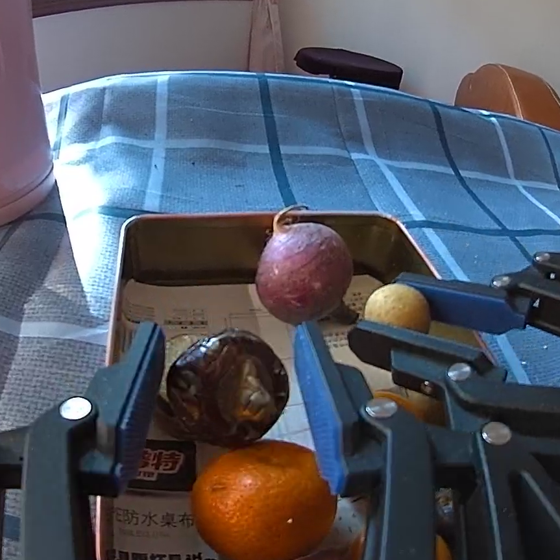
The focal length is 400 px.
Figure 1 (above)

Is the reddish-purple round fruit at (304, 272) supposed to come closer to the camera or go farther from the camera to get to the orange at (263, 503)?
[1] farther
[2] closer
2
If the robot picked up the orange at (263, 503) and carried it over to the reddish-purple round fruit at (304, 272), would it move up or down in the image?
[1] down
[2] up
2
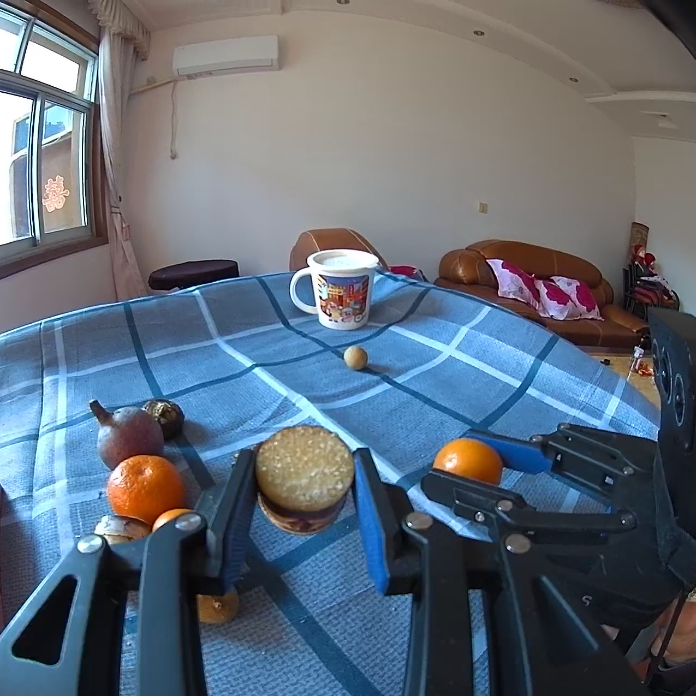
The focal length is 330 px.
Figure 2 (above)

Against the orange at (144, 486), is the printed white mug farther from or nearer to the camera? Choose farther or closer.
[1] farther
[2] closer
1
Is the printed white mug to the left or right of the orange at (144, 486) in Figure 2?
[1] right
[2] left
1
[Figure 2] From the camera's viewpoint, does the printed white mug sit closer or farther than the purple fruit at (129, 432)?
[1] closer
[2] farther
2
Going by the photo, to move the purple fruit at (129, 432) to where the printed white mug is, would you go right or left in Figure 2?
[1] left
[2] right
2
